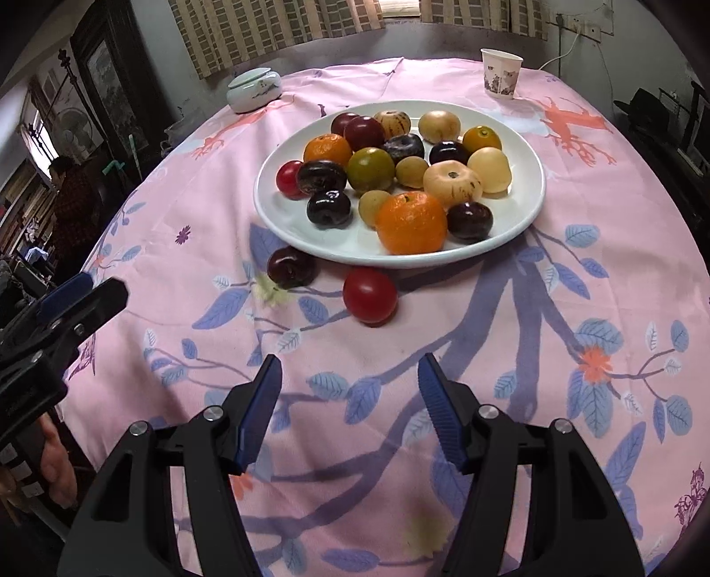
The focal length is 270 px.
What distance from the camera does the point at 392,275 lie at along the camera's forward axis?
18.0cm

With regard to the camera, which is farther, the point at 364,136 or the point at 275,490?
the point at 364,136

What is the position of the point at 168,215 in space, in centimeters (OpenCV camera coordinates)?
(-25.1, -10.2, 30.4)

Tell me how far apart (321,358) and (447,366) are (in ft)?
0.242

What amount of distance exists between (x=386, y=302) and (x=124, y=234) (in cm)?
42.5

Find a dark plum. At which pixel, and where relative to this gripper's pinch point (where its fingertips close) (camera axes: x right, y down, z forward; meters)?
(292, 266), offset (-0.041, -0.053, 0.054)

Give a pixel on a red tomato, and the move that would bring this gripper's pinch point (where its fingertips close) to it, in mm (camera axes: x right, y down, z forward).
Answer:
(369, 295), offset (9, -34, 21)

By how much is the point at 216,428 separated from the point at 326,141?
231mm

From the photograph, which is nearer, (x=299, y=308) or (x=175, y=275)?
(x=299, y=308)

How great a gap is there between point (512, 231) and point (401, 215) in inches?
2.70

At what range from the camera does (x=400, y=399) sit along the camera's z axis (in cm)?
13.8

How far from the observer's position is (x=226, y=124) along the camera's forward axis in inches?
18.88

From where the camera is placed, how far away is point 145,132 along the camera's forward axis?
107.7cm

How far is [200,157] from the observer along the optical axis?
394 millimetres

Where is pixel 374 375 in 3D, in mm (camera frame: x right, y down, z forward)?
(13, 47, 148)

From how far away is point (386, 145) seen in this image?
0.223 m

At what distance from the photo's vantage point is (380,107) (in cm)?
27.6

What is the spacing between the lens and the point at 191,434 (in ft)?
0.202
